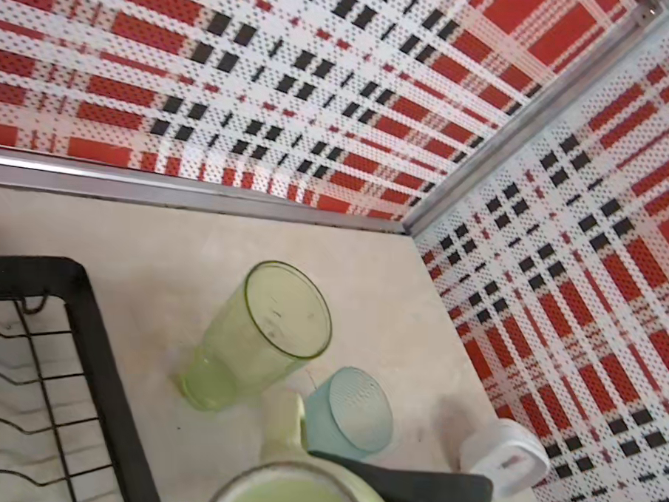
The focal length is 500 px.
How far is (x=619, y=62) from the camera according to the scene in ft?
2.451

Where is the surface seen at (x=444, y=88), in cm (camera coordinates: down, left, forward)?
(-19.5, -14.3, 70.5)

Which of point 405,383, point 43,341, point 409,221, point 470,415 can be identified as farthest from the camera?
point 409,221

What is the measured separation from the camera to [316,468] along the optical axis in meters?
0.145

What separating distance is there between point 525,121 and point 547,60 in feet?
0.309

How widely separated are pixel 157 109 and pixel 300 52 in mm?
164

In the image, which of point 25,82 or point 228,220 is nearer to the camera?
point 25,82

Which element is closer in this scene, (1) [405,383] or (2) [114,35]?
(2) [114,35]

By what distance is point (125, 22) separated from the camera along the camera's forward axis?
45.6cm

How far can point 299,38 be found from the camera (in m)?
0.549

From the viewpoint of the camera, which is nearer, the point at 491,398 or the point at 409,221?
the point at 491,398

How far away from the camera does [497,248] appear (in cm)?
85.3

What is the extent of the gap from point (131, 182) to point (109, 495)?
1.093ft

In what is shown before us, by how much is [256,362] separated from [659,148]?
0.628m

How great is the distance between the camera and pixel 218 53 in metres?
0.525

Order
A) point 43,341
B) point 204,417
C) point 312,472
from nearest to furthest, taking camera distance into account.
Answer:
point 312,472 → point 43,341 → point 204,417

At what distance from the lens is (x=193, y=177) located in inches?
25.22

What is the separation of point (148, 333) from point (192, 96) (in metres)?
0.250

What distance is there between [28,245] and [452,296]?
683 millimetres

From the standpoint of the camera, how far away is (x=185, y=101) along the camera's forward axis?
0.557 meters

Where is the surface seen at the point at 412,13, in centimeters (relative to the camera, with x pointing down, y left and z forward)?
(-23.4, -8.1, 58.1)

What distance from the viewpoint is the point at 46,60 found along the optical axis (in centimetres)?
45.3

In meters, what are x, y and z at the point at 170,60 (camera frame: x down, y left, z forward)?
(-0.172, 0.163, 0.508)
